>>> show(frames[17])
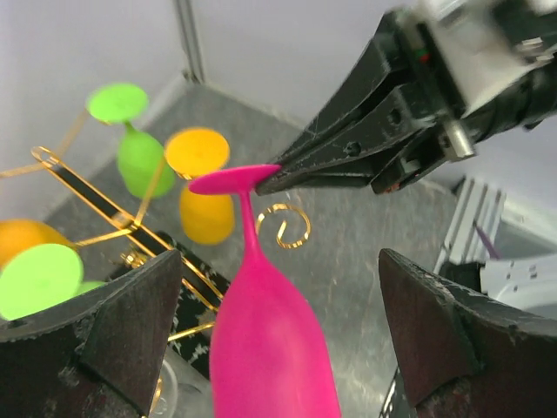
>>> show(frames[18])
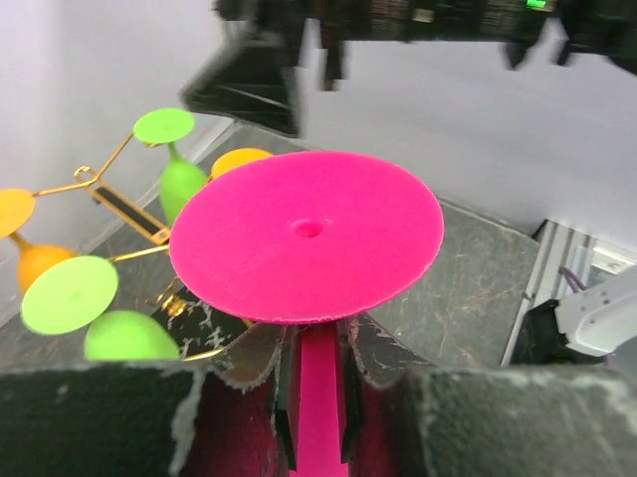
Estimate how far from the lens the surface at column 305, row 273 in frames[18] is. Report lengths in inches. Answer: about 3.8 inches
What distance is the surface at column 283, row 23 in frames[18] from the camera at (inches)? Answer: about 6.8 inches
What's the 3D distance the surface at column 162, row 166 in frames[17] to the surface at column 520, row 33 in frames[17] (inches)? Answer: about 19.3 inches
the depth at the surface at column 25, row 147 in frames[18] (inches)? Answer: about 21.5 inches
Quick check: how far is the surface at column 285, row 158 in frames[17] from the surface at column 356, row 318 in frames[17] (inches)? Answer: about 18.0 inches
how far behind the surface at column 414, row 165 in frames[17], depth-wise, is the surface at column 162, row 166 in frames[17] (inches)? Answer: about 12.7 inches
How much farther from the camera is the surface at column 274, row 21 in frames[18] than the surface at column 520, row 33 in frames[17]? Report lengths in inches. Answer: 2.7 inches
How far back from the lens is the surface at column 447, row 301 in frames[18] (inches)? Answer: about 25.6 inches
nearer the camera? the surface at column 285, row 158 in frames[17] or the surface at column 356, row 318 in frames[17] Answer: the surface at column 285, row 158 in frames[17]
